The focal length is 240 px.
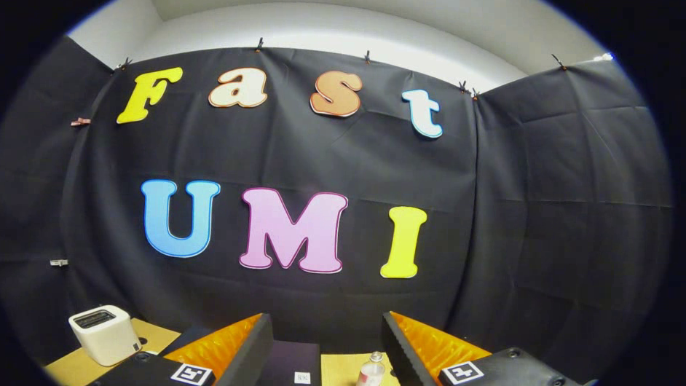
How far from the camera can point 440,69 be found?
94.1 cm

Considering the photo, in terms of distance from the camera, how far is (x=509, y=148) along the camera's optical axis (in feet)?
2.44

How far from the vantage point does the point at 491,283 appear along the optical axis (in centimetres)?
71.4

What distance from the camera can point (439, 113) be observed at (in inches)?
35.28

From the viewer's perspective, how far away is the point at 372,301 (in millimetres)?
756

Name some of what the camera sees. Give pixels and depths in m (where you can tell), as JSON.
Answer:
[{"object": "white label", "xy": [369, 382], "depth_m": 0.375}, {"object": "white boxy appliance", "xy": [104, 334]}]

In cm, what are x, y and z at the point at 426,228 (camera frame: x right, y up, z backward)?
(30.7, -14.1, -82.8)

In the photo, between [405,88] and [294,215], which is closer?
[294,215]

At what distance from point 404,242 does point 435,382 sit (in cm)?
78.4

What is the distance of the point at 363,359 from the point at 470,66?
160.7 centimetres

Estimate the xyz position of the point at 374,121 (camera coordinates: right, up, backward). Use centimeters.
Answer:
(11.8, 30.4, -83.9)

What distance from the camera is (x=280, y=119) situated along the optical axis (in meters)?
0.77

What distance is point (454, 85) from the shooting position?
934mm

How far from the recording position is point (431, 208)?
0.84m

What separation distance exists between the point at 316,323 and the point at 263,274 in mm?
274

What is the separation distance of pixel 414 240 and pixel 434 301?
309mm

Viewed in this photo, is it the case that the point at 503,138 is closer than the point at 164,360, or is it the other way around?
the point at 164,360

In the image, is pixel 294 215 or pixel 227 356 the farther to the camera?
pixel 294 215
